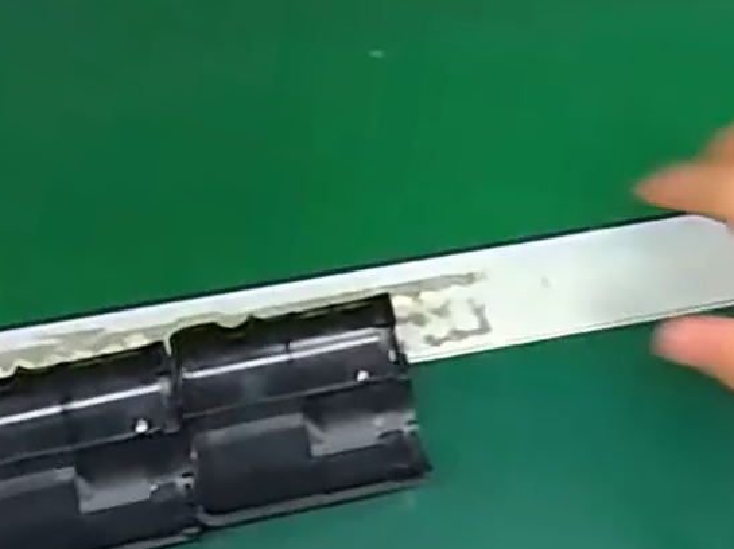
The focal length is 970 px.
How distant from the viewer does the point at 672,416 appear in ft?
1.164

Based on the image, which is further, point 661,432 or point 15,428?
point 661,432

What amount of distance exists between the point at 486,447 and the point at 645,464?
0.057 metres

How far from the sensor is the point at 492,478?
0.357 meters

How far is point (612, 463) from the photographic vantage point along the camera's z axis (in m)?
0.356

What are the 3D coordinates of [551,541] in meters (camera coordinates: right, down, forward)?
(0.067, 0.098, 0.354)

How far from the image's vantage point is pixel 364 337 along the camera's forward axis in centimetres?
35.0

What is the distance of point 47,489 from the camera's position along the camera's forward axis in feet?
1.047

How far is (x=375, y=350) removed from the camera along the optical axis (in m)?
0.350

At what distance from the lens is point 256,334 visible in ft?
1.107

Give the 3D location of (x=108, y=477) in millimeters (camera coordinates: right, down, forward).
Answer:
(-88, 69, 324)

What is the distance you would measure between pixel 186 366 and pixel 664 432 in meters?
0.173

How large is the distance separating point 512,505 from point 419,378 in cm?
5.7

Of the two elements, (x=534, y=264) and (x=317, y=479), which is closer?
(x=317, y=479)

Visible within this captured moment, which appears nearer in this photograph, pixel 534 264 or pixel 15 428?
pixel 15 428

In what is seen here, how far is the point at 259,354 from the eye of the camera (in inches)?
13.45

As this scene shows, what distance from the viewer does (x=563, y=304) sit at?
374 mm

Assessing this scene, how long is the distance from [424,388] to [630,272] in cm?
9.1

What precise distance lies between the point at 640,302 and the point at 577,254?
0.100ft

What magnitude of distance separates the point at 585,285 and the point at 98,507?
0.196 meters

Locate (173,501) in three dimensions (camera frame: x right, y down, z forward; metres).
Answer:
(-0.066, 0.077, 0.324)
